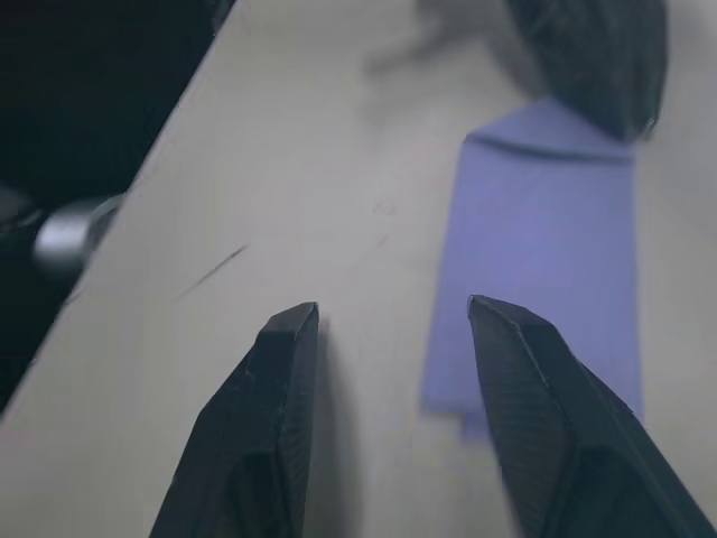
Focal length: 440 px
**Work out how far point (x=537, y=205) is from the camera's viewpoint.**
122 mm

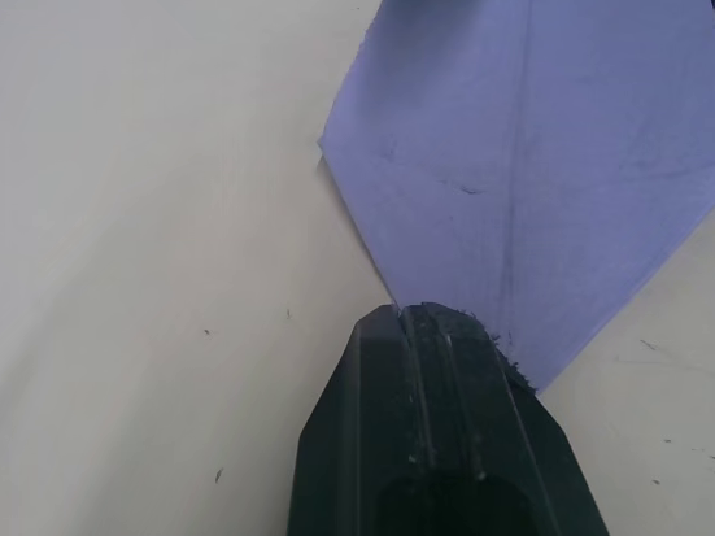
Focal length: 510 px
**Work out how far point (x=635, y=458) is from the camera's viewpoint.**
88 mm

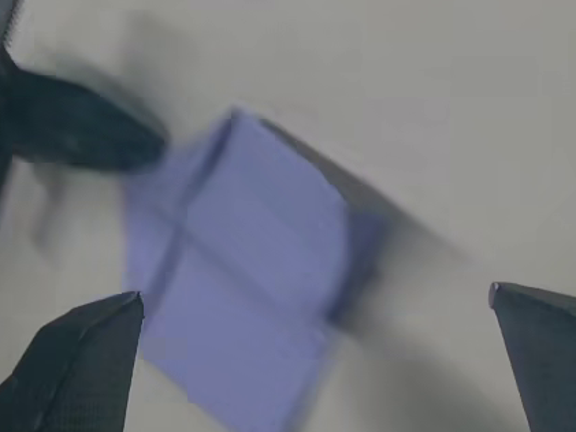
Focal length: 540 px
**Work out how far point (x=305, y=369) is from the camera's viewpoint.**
145 mm

